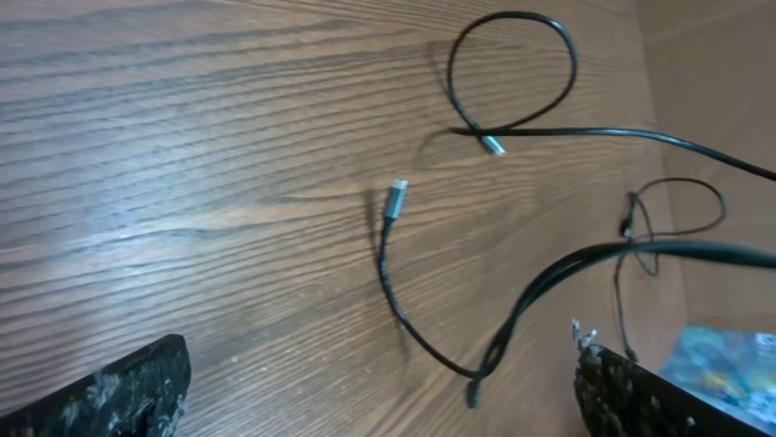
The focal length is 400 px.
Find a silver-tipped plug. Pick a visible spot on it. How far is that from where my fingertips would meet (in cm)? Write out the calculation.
Where the fingertips would meet: pixel (385, 358), depth ≈ 9.5 cm
Silver-tipped plug: pixel (397, 192), depth ≈ 30.6 cm
Forward = object depth - fingertip depth = 30.6 - 9.5 = 21.1 cm
Right of the fingertips ≈ 0.7 cm
Down from the fingertips ≈ -5.4 cm
Distance = √(forward² + right² + down²) = √(21.1² + 0.7² + (-5.4)²) = 21.8 cm
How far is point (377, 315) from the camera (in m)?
0.289
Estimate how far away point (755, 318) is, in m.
0.756
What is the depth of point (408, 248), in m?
0.315
